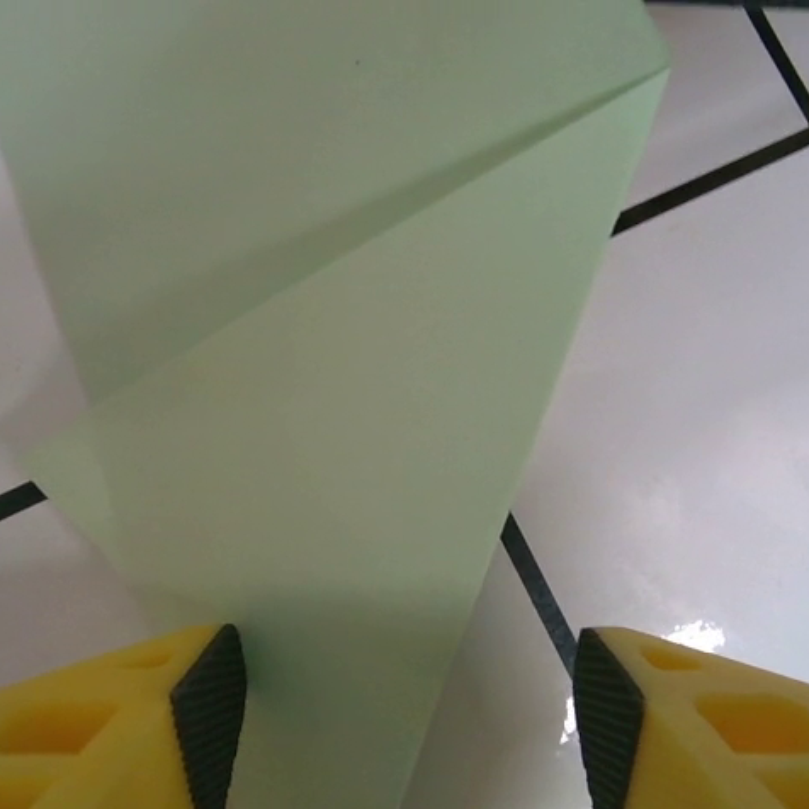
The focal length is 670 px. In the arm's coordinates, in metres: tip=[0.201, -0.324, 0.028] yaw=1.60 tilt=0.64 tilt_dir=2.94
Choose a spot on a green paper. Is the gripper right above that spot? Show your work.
Green paper: at (322, 221)
Where the gripper would land: (390, 634)
Gap right in the image ≈ -0.013 m
Gap up in the image ≈ 0.071 m
Image right, in the arm's axes = (cos(yaw), sin(yaw)) = (cos(1.60), sin(1.60)) = (-0.029, 1.000)
Image up, in the arm's axes = (-sin(yaw), cos(yaw)) = (-1.000, -0.029)
Move = gap right * image right + gap up * image up = -0.013 * (-0.029, 1.000) + 0.071 * (-1.000, -0.029) = (-0.071, -0.015) m
Goal = tip + move = (0.201, -0.324) + (-0.071, -0.015) = (0.130, -0.339) m
Distance to move = sqrt((-0.071)^2 + (-0.015)^2) = 0.073 m
Lined up (within 0.02 m)? 0.073 >= 0.02, so no
